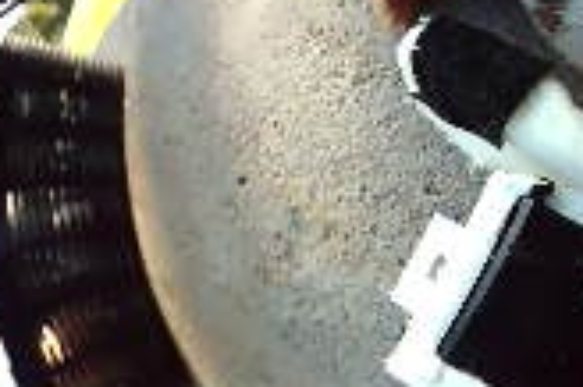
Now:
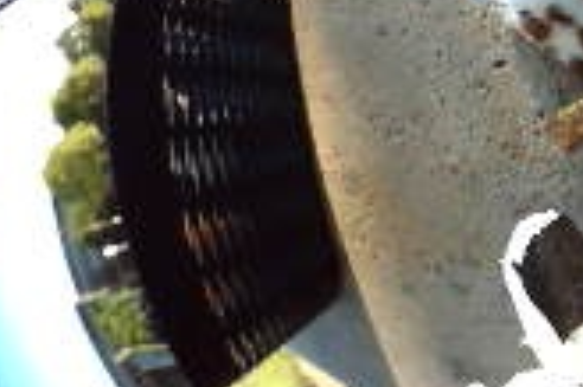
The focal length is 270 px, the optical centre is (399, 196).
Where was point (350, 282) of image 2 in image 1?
[194, 379]
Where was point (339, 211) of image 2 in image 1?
[169, 313]
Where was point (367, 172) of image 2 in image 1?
[177, 282]
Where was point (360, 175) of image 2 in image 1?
[173, 284]
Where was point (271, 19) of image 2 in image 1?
[101, 118]
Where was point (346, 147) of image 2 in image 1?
[160, 254]
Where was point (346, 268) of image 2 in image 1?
[188, 366]
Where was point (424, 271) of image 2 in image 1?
[241, 381]
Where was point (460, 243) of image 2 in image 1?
[256, 361]
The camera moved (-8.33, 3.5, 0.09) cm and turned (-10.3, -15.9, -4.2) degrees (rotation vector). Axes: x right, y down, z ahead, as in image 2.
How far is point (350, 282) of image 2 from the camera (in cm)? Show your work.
Match in image 1: (194, 379)
Lens distortion: too large to triangulate
Depth ≈ 22.8 cm
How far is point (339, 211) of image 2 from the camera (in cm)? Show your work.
Match in image 1: (169, 313)
Lens distortion: too large to triangulate
Depth ≈ 21.0 cm
